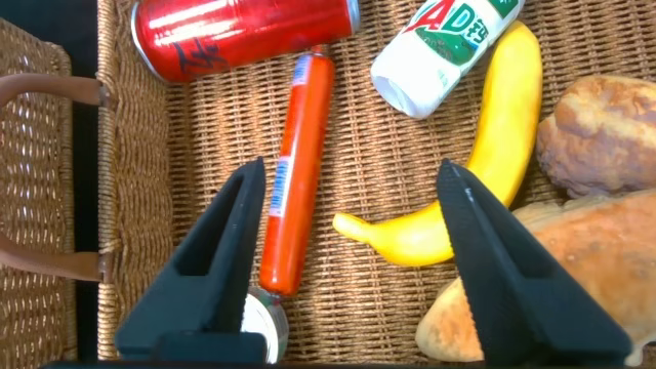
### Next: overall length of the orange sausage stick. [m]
0.172 meters

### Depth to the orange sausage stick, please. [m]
0.223 meters

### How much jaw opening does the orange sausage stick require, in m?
0.029 meters

